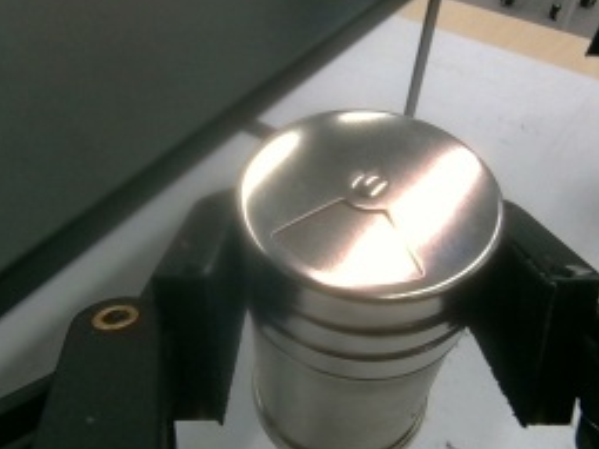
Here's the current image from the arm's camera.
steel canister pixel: (x=365, y=283)
